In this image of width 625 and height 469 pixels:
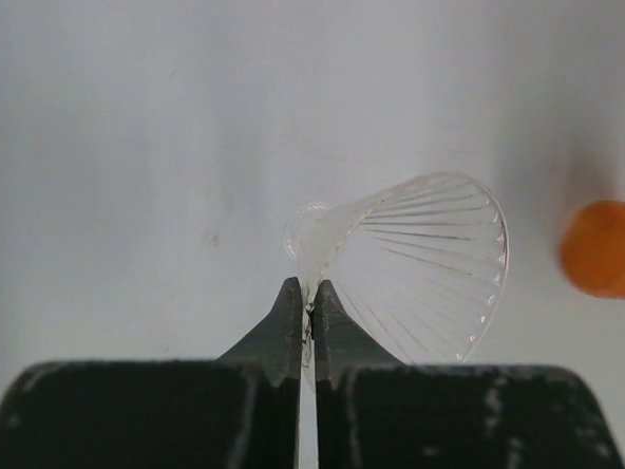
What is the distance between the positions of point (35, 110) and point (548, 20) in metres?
0.422

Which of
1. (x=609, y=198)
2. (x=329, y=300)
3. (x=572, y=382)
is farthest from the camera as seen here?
(x=609, y=198)

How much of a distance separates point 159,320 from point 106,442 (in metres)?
0.309

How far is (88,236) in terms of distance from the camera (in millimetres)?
304

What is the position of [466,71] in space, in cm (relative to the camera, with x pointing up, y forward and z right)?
(13.8, 34.8, 13.1)

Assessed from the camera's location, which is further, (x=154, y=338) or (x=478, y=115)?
(x=478, y=115)

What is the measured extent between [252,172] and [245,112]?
4.6cm

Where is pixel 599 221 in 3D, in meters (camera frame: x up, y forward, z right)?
(0.012, 0.359, 0.253)

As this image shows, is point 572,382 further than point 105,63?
No

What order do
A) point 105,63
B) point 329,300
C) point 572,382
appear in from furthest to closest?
point 105,63 → point 329,300 → point 572,382

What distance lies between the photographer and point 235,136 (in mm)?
318

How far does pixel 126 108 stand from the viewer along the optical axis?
0.995 ft

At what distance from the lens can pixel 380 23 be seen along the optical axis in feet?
1.092

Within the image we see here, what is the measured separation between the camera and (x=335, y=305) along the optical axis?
0.115m

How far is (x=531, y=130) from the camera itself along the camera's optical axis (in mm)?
363

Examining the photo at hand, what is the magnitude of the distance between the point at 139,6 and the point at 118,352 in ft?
0.844

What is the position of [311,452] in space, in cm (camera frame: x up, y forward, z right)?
(-5.2, 9.6, 0.0)

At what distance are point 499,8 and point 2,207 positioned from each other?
423 mm

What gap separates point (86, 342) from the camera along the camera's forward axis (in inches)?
12.18

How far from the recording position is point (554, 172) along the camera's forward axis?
36.9cm

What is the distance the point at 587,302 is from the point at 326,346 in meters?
0.396

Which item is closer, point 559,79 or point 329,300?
point 329,300

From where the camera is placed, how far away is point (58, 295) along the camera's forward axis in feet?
0.996
